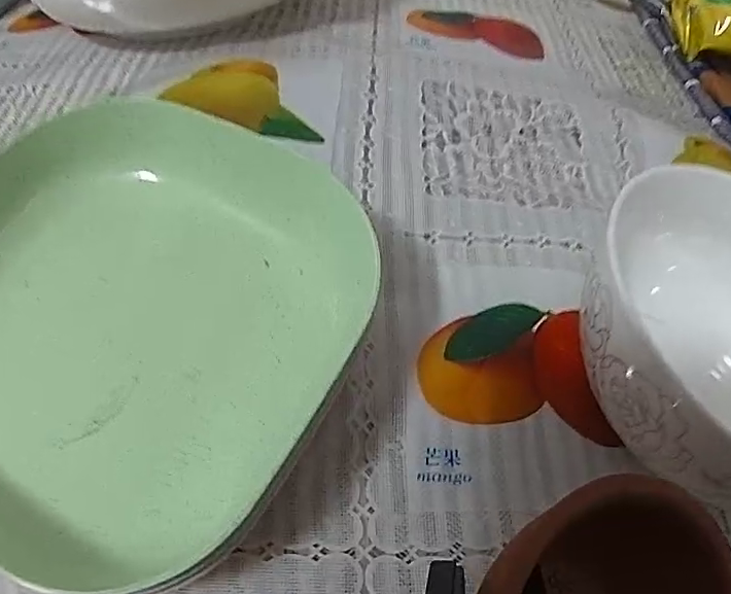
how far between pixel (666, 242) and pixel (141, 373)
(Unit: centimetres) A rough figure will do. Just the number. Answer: 18
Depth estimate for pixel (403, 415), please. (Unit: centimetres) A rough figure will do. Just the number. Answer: 19
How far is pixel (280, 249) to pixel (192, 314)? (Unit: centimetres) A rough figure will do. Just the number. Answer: 3
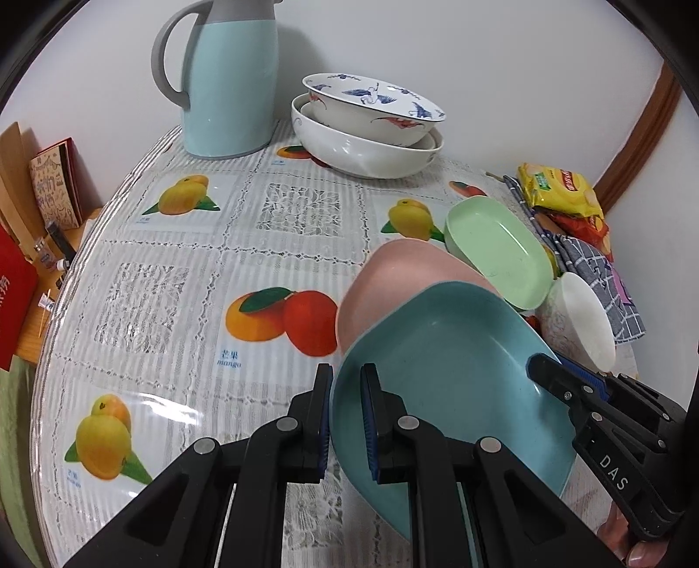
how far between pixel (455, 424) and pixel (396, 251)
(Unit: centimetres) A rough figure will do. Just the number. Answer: 14
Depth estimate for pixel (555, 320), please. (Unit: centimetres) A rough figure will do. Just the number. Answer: 20
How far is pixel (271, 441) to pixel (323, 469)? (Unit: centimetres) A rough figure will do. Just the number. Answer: 2
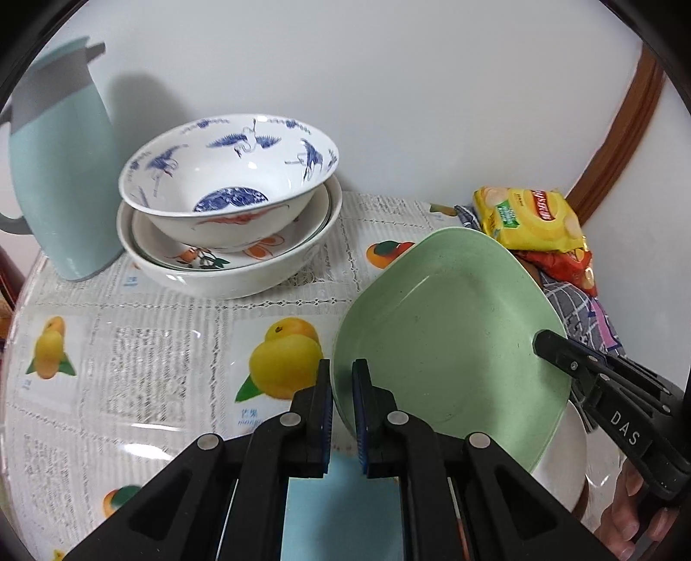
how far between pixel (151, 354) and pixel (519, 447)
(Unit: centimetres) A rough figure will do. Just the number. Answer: 26
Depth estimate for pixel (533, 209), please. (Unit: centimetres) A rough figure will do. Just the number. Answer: 29
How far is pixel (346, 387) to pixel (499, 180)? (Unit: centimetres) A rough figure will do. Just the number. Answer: 44
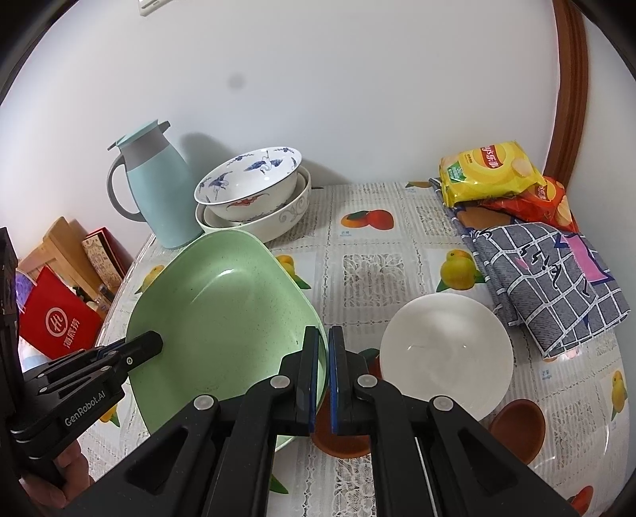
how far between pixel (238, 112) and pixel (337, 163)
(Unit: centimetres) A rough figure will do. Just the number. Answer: 22
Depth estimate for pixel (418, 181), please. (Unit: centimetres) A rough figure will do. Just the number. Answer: 45
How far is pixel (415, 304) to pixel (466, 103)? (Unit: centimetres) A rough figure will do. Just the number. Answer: 41
